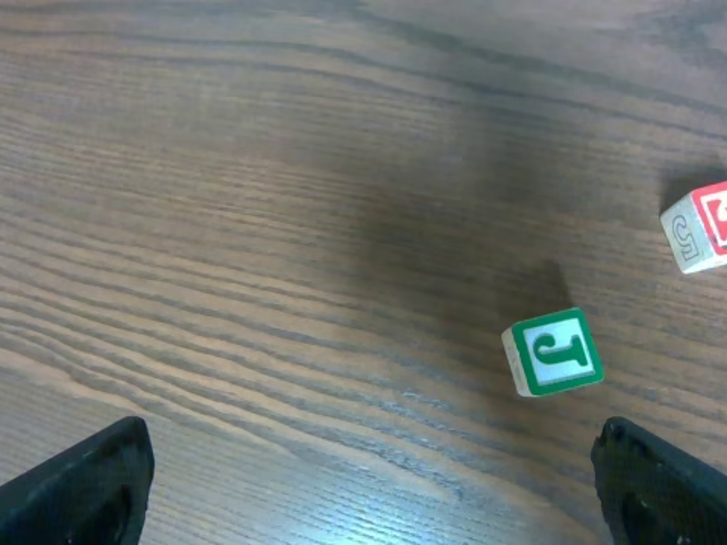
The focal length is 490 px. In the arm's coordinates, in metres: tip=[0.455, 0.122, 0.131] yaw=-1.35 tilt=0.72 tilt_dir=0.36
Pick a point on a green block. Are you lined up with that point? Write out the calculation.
Green block: at (549, 341)
Where the gripper would land if lowered straight down: (400, 422)
Offset right in the picture ≈ 0.062 m
Offset up in the picture ≈ 0.033 m
Picture right, in the arm's axes = (cos(yaw), sin(yaw)) = (cos(-1.35), sin(-1.35)) = (0.219, -0.976)
Picture up, in the arm's axes = (-sin(yaw), cos(yaw)) = (0.976, 0.219)
Move = offset right · picture right + offset up · picture up = 0.062 · (0.219, -0.976) + 0.033 · (0.976, 0.219) = (0.046, -0.053) m
New position = tip + move = (0.455, 0.122) + (0.046, -0.053) = (0.501, 0.069) m
Length of the move = √(0.046² + (-0.053)²) = 0.070 m
Lined up (within 0.02 m)? 0.070 ≥ 0.02, so no
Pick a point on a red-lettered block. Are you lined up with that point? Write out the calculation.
Red-lettered block: at (723, 224)
Where the gripper would land if lowered straight down: (400, 422)
Offset right in the picture ≈ 0.134 m
Offset up in the picture ≈ 0.080 m
Picture right, in the arm's axes = (cos(yaw), sin(yaw)) = (cos(-1.35), sin(-1.35)) = (0.219, -0.976)
Picture up, in the arm's axes = (-sin(yaw), cos(yaw)) = (0.976, 0.219)
Move = offset right · picture right + offset up · picture up = 0.134 · (0.219, -0.976) + 0.080 · (0.976, 0.219) = (0.107, -0.113) m
New position = tip + move = (0.455, 0.122) + (0.107, -0.113) = (0.562, 0.009) m
Length of the move = √(0.107² + (-0.113)²) = 0.156 m
Lined up (within 0.02 m)? 0.156 ≥ 0.02, so no
